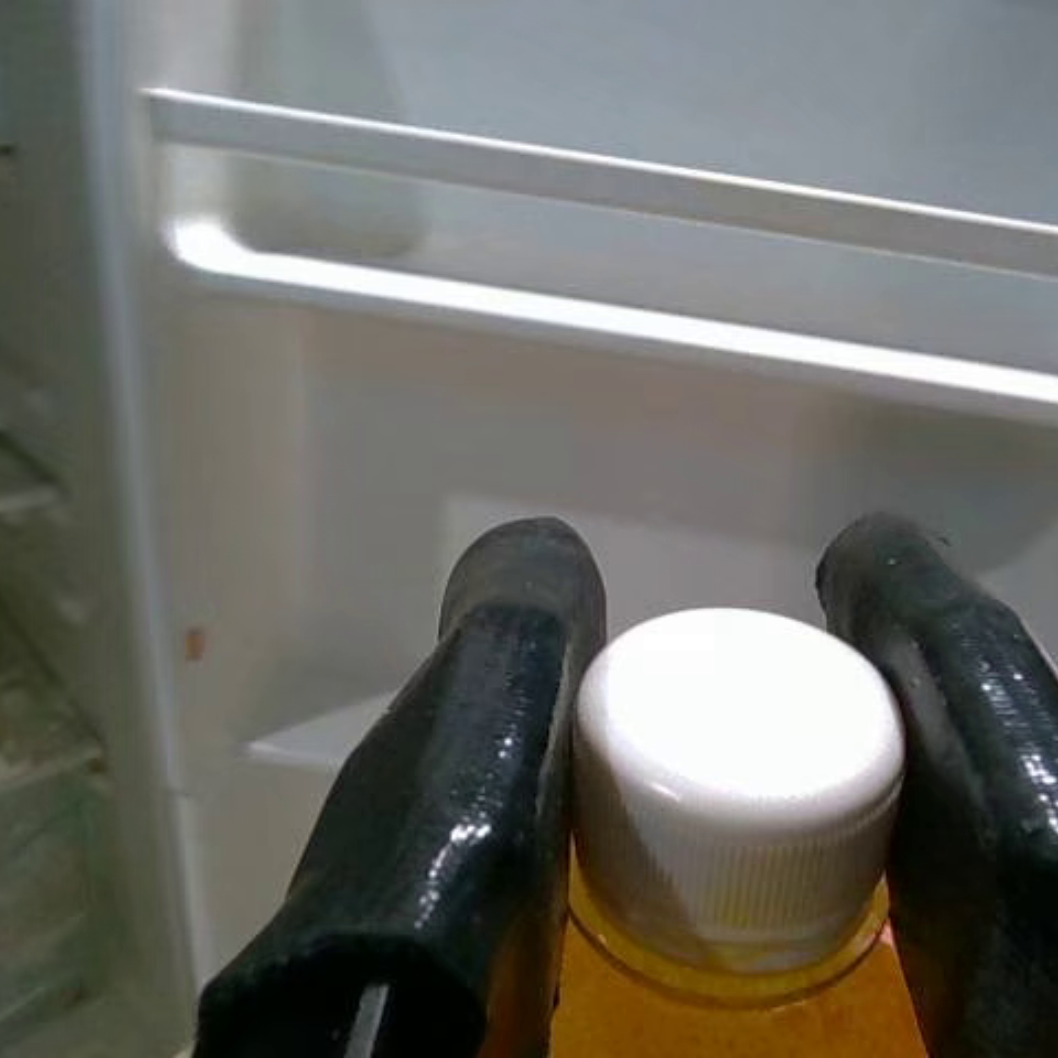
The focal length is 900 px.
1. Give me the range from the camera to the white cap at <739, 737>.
Depth: 68 mm.
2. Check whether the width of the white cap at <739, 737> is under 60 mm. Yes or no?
Yes
